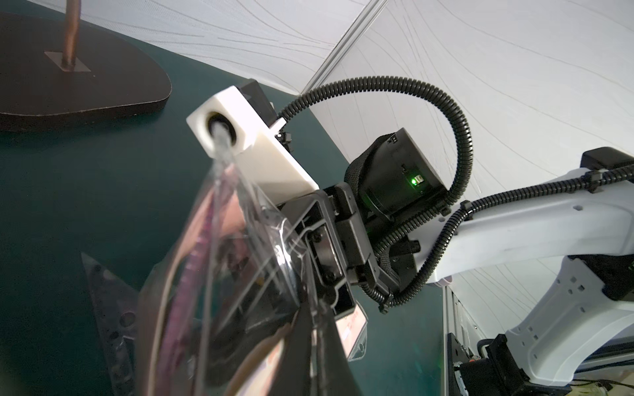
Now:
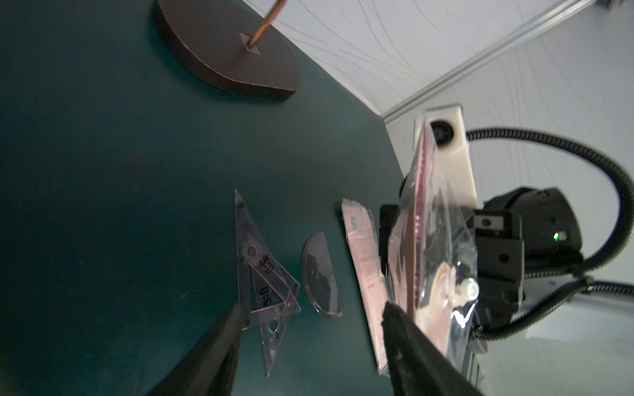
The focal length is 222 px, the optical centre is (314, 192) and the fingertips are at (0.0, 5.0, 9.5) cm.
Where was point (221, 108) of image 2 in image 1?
[46, 156]
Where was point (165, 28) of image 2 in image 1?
out of view
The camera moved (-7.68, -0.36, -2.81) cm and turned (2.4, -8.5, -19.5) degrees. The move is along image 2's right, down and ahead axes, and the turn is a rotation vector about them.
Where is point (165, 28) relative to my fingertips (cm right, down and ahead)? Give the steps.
Same point in image 1: out of view, so can't triangulate
Depth ≈ 20.3 cm
Right of the camera ≈ -13.6 cm
Down from the camera ≈ -14.1 cm
From the fingertips = (right, down, depth) - fingertips = (-13.6, -14.1, 20.3) - (0.0, 5.0, 9.5) = (-13.6, -19.1, 10.8) cm
Between the fingers? no
